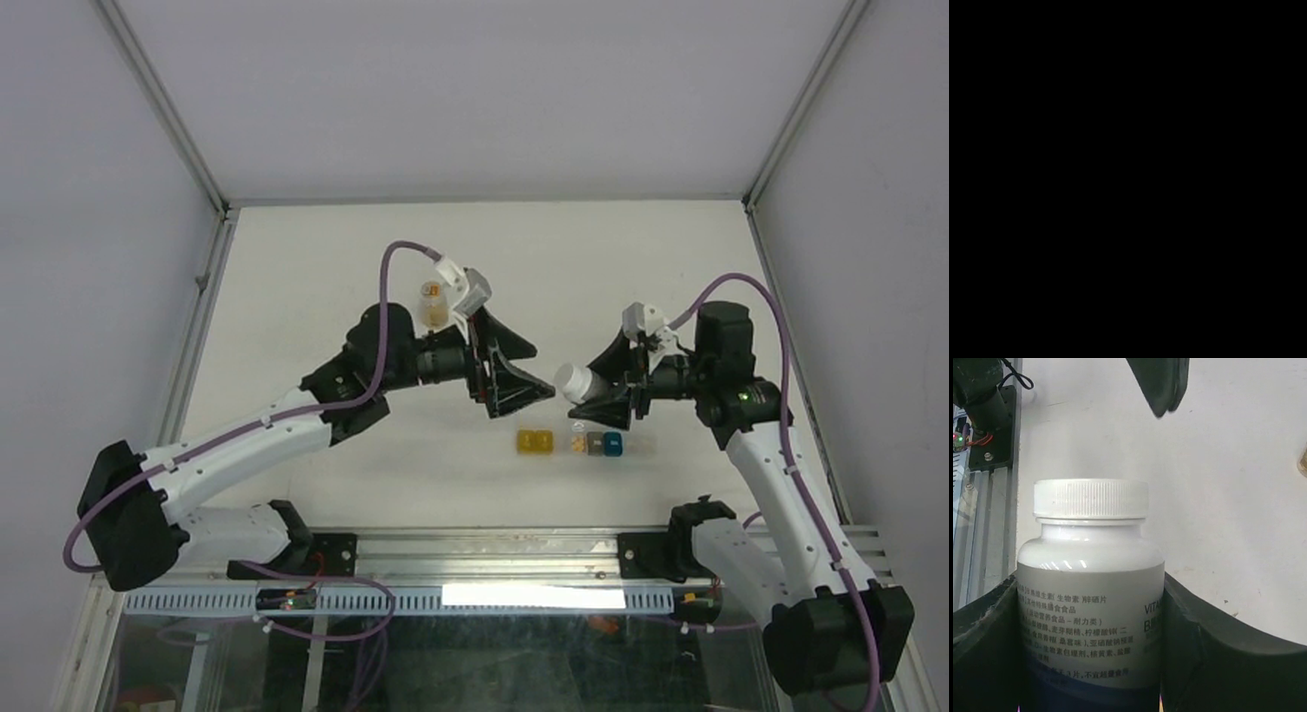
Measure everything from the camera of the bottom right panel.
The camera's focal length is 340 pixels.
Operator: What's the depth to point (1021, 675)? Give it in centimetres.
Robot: 11.8 cm
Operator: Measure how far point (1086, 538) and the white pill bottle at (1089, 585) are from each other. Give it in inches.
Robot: 0.5 in
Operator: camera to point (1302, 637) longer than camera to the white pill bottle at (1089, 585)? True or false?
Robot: true
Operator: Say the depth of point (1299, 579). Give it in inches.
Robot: 14.7 in
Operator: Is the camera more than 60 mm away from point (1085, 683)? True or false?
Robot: true
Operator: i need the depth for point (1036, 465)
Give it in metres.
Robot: 0.493 m
